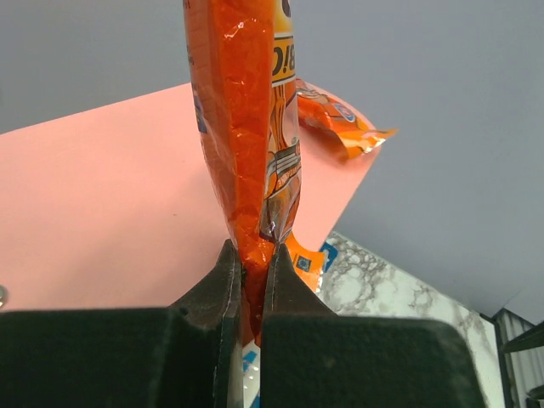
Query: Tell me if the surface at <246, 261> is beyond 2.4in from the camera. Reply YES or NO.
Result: YES.
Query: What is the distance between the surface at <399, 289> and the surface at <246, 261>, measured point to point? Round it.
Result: Roughly 69cm.
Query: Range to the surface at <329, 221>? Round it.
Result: Roughly 21cm.
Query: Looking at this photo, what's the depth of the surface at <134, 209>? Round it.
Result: Roughly 17cm.
